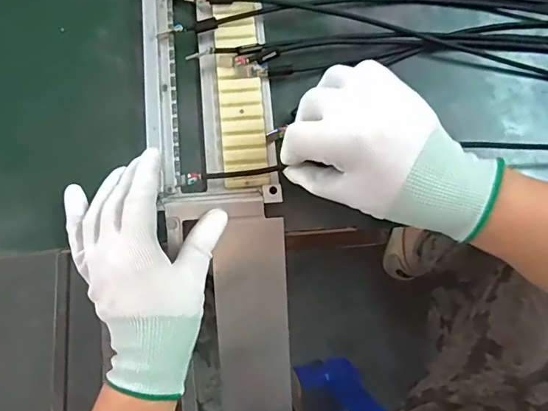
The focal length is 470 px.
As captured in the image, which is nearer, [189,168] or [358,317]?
[189,168]

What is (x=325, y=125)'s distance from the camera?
0.298 meters

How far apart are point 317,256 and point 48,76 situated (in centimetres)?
70.9

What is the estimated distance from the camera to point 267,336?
36.8 cm

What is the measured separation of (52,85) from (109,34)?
0.065 metres

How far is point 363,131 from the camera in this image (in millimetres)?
291

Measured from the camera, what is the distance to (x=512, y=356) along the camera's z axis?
1.326ft

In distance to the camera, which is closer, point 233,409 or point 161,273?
point 161,273

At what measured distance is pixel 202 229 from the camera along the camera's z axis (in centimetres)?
33.4

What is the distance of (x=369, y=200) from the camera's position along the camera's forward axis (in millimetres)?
311

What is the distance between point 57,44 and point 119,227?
0.599 feet

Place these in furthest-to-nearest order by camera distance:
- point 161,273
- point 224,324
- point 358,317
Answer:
point 358,317 → point 224,324 → point 161,273

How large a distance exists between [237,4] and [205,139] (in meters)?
0.121

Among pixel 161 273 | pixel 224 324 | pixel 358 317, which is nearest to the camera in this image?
pixel 161 273

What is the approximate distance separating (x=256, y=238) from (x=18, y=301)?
70.5 centimetres

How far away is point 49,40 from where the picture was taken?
0.380 metres

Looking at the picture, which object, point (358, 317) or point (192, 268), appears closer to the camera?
point (192, 268)

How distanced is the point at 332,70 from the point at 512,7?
0.204m

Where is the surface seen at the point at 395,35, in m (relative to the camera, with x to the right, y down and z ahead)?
(0.096, -0.138, 0.396)

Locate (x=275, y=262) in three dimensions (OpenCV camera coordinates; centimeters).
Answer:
(-0.1, 4.3, 36.2)

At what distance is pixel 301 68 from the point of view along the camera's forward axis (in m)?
0.394

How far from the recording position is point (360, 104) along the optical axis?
12.01 inches

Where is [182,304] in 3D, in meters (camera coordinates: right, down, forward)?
(-0.062, 0.065, 0.309)
